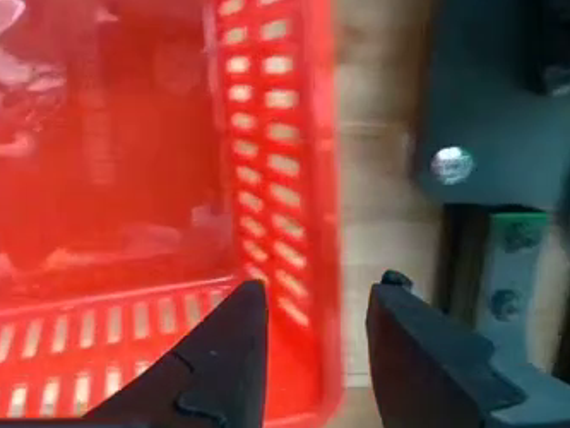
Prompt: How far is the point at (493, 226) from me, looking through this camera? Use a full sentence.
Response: The distance from the camera to the point at (493, 226) is 16.6 cm.

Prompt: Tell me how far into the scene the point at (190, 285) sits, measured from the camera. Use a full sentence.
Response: The depth of the point at (190, 285) is 17.2 cm.

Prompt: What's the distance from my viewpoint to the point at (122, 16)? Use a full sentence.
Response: The photo places the point at (122, 16) at a depth of 14.6 cm.

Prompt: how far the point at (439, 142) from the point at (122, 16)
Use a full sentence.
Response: The estimated distance from the point at (122, 16) to the point at (439, 142) is 9.3 cm.

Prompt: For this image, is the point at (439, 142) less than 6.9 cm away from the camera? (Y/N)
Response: N.

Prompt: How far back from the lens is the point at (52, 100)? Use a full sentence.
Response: The depth of the point at (52, 100) is 14.8 cm.

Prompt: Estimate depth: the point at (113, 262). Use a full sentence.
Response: From the viewpoint of this photo, the point at (113, 262) is 16.5 cm away.

